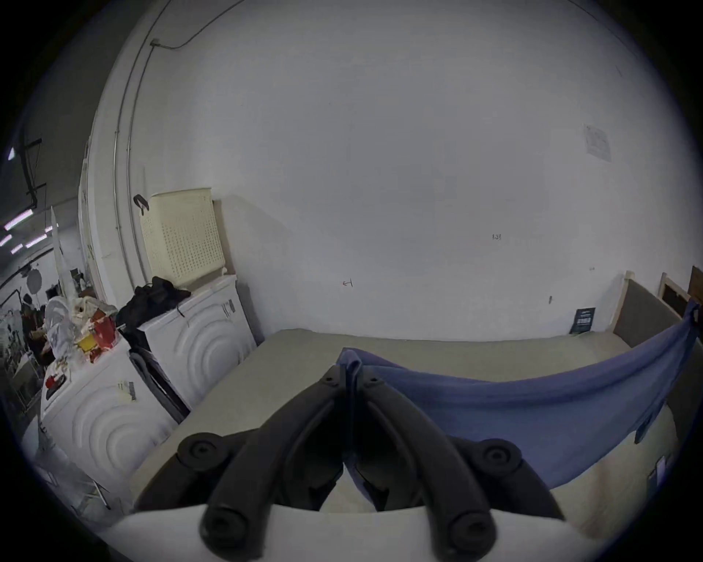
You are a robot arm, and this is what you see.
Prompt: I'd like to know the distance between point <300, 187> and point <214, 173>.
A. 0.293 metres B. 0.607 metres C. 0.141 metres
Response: B. 0.607 metres

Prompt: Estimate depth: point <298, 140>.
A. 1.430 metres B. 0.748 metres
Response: B. 0.748 metres

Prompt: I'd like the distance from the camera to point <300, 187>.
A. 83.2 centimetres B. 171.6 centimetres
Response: A. 83.2 centimetres

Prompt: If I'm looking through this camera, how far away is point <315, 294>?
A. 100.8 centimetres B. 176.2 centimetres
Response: A. 100.8 centimetres

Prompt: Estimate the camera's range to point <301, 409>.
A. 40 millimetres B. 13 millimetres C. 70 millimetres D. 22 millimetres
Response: C. 70 millimetres

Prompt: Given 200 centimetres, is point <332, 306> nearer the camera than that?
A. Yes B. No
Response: A. Yes

